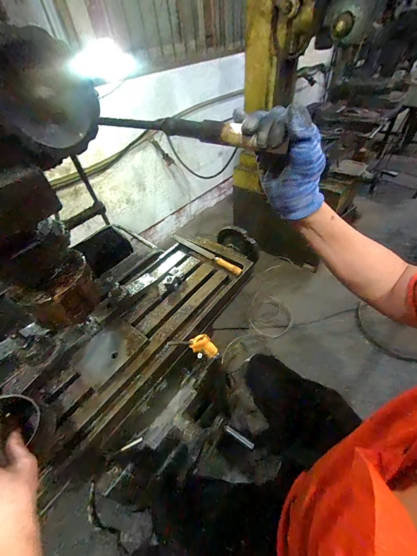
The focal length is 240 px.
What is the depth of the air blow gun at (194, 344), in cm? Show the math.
Edge pixels: (170, 341), (215, 358)
Physical size ~ 10.8 cm
Size in the image = sqrt((215 - 170)**2 + (358 - 341)**2) = 48 px
Depth = focal length * physical size / size in the image = 240 * 10.8 / 48 = 54.0 cm
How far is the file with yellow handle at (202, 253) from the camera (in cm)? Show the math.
Edge pixels: (172, 235), (241, 273)
Physical size ~ 22.3 cm
Size in the image = sqrt((241 - 172)**2 + (273 - 235)**2) = 79 px
Depth = focal length * physical size / size in the image = 240 * 22.3 / 79 = 67.7 cm
